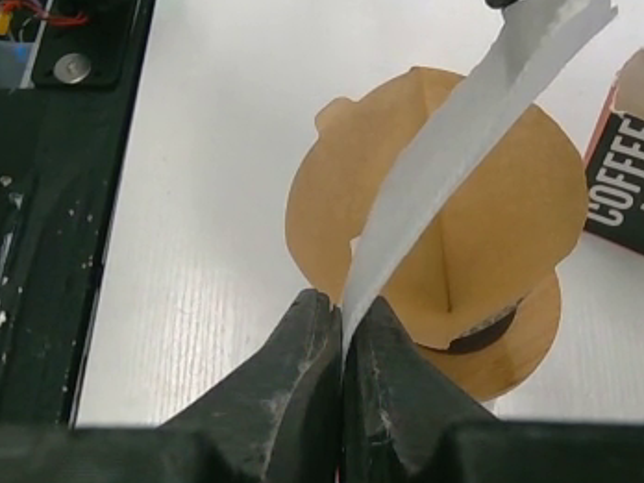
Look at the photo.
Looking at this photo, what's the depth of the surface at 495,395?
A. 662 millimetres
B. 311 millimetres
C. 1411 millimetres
B
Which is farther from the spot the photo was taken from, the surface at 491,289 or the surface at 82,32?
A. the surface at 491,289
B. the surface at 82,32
B
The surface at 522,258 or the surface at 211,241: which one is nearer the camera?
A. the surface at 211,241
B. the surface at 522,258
B
